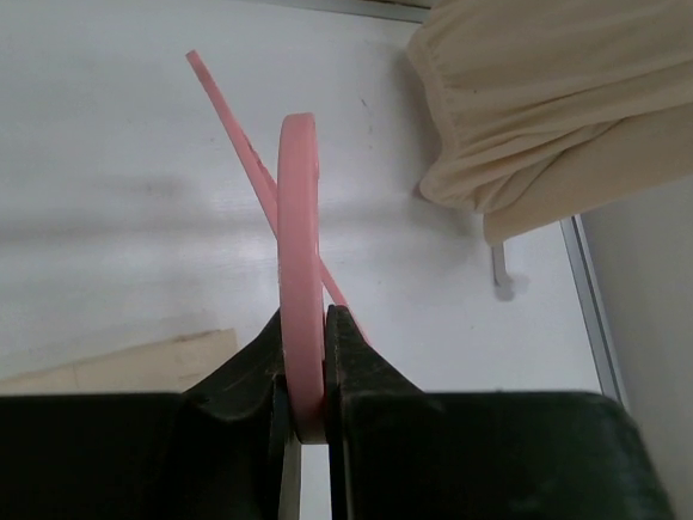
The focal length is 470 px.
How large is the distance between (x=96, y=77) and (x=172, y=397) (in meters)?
0.481

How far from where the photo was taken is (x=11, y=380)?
33.4 cm

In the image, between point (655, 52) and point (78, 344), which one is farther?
point (78, 344)

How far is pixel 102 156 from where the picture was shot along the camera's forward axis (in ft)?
1.357

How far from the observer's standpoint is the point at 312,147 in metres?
0.095

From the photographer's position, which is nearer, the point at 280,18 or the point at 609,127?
the point at 609,127

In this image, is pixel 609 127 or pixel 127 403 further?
pixel 609 127

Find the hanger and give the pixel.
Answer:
[300, 267]

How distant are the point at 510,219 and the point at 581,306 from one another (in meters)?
0.219

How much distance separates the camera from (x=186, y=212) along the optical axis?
43.3 cm

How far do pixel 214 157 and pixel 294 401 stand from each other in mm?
405

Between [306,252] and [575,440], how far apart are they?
59 millimetres

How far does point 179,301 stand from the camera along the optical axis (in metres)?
0.414

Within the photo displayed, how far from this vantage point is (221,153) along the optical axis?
0.459 m

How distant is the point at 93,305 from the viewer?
385 mm

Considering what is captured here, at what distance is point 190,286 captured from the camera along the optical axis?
0.420 metres

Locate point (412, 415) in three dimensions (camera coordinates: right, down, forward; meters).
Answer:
(0.005, 0.011, 0.033)

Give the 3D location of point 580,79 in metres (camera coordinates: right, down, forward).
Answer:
(0.186, -0.144, 0.373)
